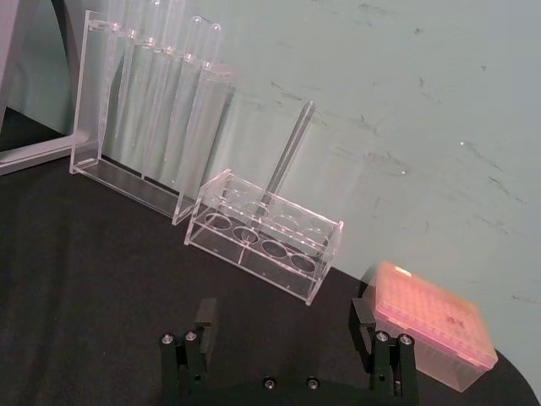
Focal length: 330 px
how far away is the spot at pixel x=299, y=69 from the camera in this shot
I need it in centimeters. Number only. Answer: 36.3
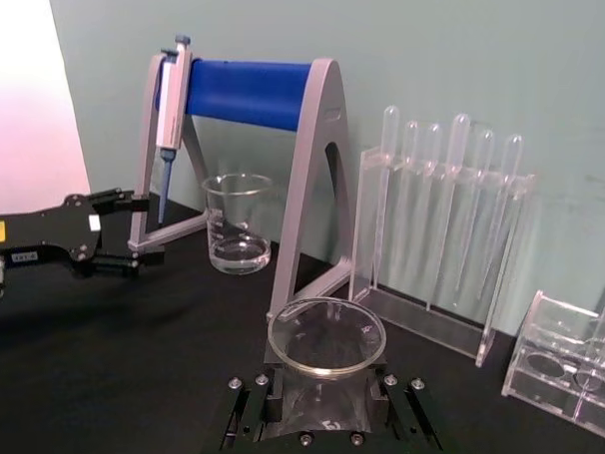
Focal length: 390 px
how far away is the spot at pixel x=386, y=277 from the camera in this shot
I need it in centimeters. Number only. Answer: 50.6
